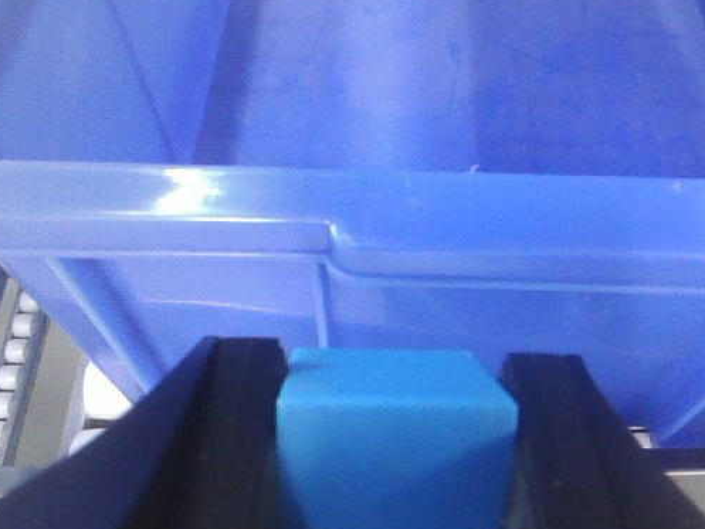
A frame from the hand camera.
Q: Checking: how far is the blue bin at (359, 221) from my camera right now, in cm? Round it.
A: The depth is 16 cm.
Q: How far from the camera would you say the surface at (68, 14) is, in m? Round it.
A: About 0.25 m.
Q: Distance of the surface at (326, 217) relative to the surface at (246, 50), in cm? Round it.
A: They're about 30 cm apart.
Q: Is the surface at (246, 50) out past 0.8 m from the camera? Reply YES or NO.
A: NO
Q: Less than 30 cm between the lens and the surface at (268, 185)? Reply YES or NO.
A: YES
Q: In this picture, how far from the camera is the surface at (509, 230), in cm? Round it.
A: Approximately 16 cm.
